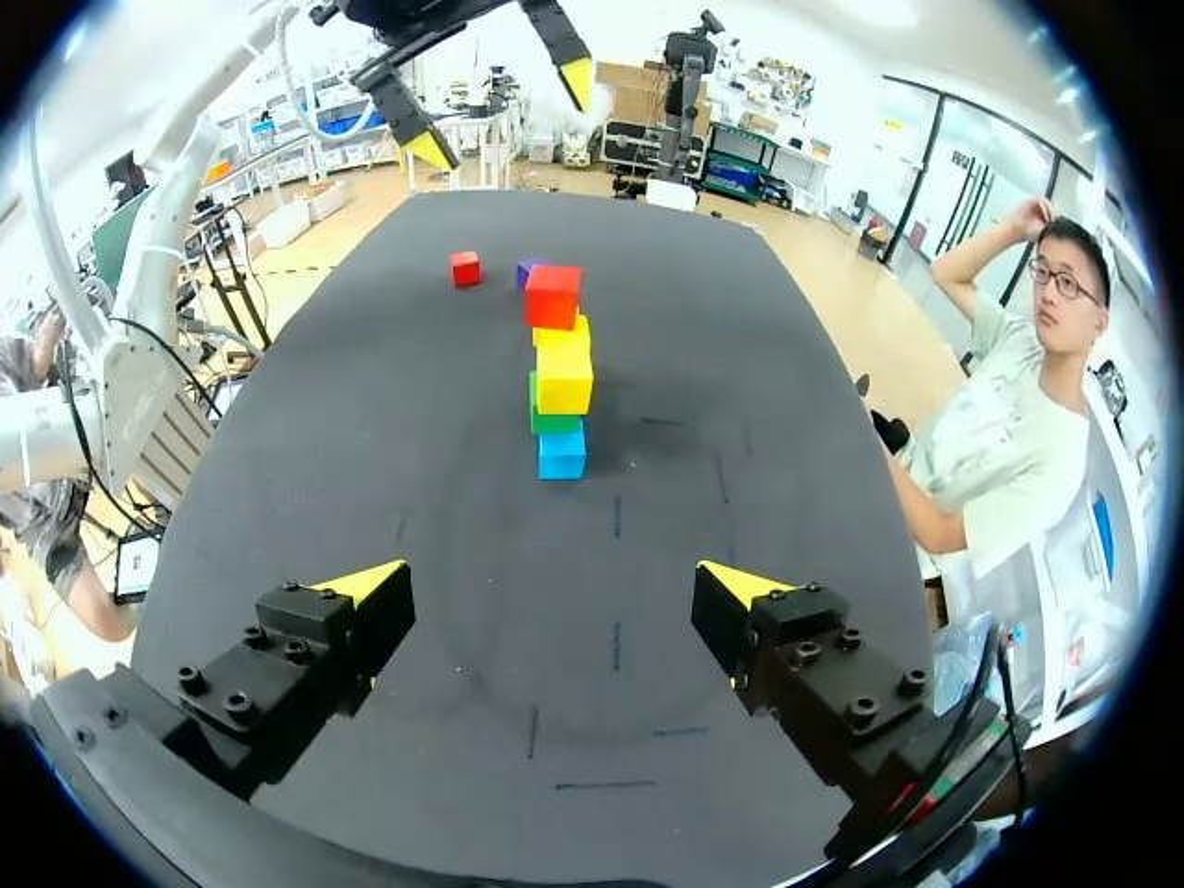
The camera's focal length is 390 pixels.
- Is the red cube at 552,287 too big across to fit between gripper fingers set to 5 centimeters? Answer yes or no.
= no
- From what you can see, is the yellow cube at 565,365 too wide to fit between fingers opened to 7.1 centimeters? Answer yes or no.
= no
